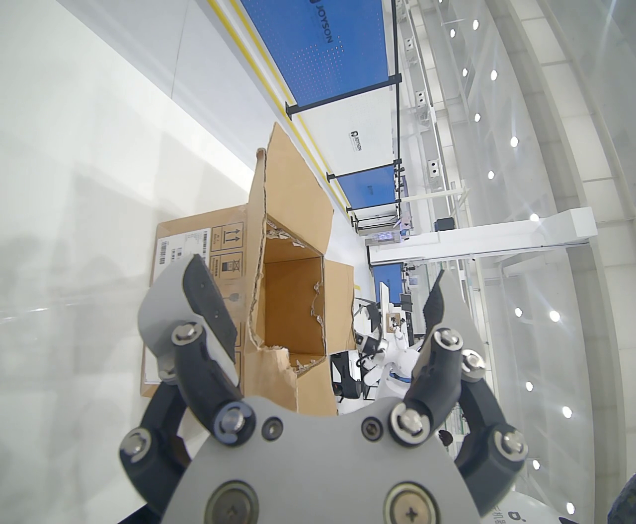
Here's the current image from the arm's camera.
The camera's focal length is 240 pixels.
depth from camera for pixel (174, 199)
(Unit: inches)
About 14.8 inches from the camera.
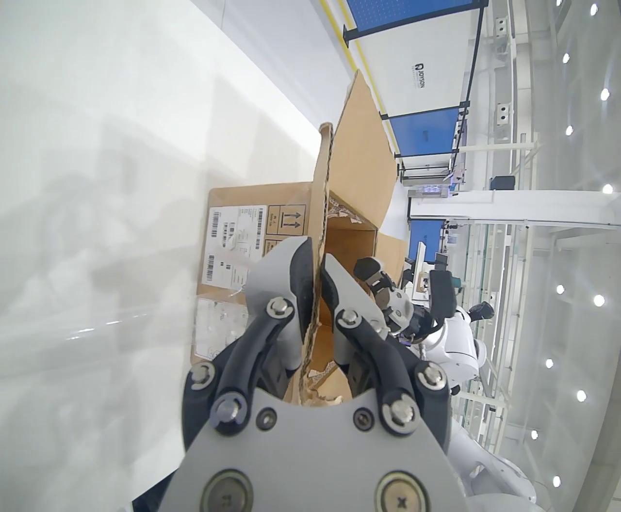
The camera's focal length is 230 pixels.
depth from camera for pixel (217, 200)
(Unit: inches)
About 11.2 inches from the camera.
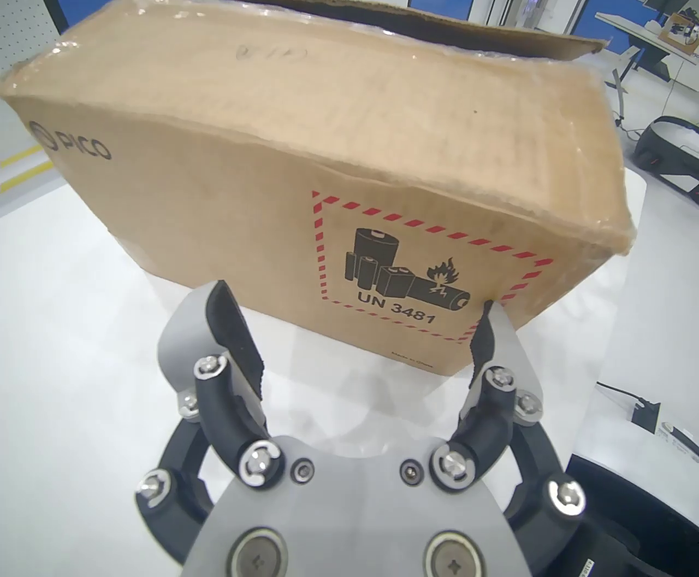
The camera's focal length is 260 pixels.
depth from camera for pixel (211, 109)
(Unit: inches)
About 3.8 inches from the camera.
